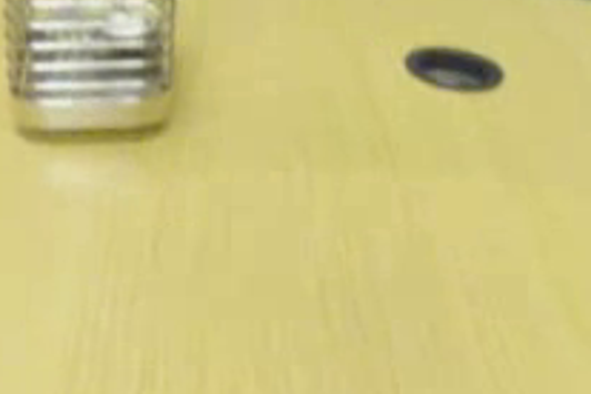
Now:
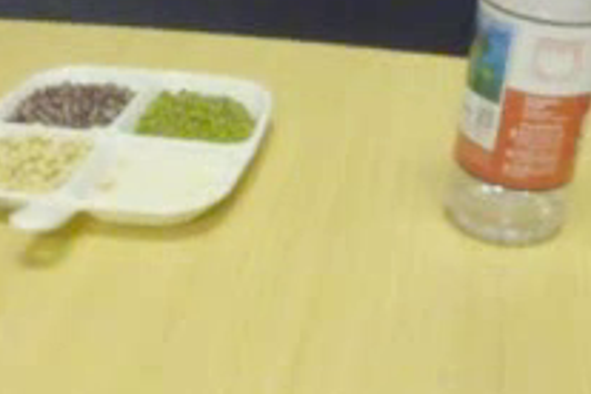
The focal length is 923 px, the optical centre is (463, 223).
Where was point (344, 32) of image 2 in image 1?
out of view
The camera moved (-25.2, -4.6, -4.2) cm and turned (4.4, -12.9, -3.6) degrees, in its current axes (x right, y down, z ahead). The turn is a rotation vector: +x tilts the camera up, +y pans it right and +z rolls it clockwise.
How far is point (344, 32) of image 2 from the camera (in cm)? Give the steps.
Match in image 1: out of view, so can't triangulate
Estimated depth ≈ 75.1 cm
